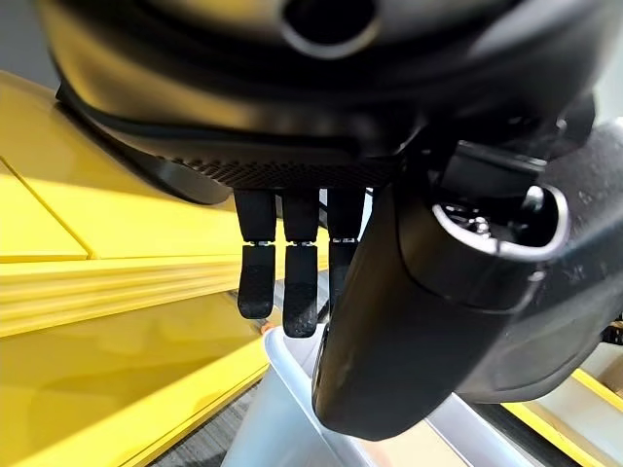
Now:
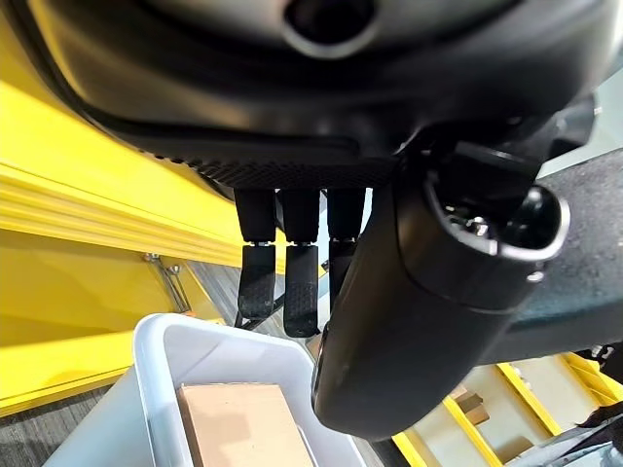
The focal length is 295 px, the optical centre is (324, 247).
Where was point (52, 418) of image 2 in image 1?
[195, 441]
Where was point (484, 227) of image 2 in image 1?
on the gripper
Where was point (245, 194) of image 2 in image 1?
on the gripper
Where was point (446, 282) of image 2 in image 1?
on the gripper
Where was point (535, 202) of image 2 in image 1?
on the gripper
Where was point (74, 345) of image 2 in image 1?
[196, 376]
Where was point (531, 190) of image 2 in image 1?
on the gripper
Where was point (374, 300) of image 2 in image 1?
on the gripper
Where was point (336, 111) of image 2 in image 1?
on the gripper
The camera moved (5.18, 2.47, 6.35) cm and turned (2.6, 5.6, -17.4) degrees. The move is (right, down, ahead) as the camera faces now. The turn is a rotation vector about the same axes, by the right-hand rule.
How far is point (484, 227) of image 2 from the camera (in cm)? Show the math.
Same point in image 1: it moves with the camera, so can't triangulate
Depth by eye ≈ 5.2 cm
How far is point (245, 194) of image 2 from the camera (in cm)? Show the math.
Same point in image 1: it moves with the camera, so can't triangulate
Depth by eye ≈ 13.1 cm
